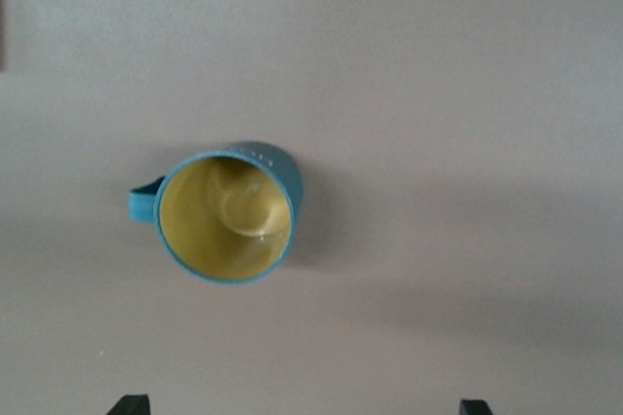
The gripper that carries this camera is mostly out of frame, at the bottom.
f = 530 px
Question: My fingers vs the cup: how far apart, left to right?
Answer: 8.1 centimeters to the left.

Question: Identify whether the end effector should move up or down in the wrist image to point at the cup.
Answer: Up.

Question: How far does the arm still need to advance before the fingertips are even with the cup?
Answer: 24.9 centimeters.

